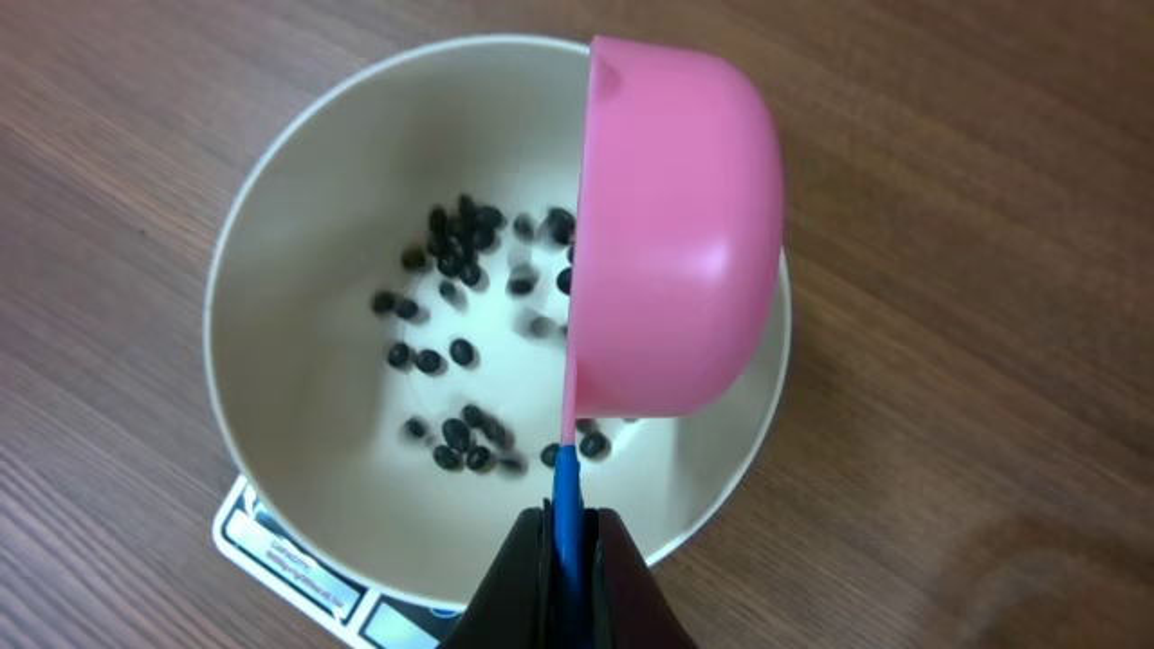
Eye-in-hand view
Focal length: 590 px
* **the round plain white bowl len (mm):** 156
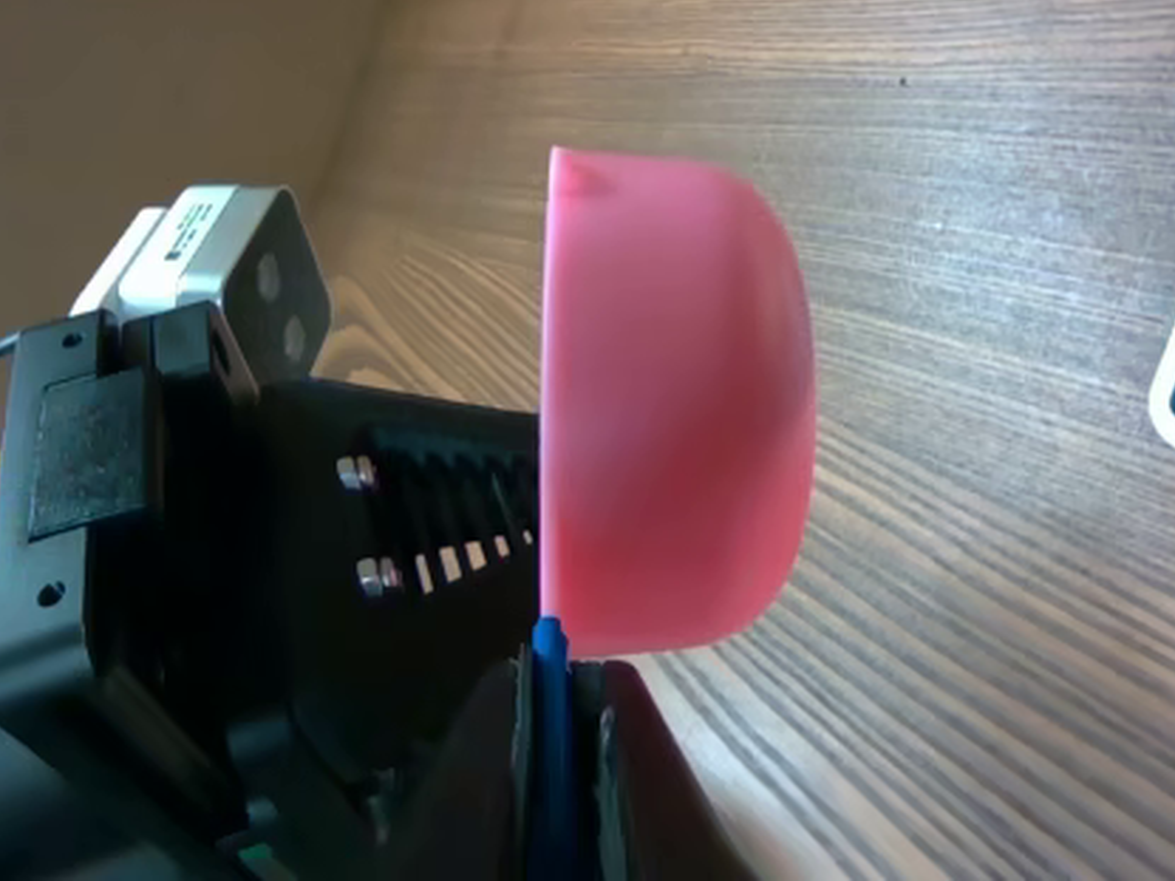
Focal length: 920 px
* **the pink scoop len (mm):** 65
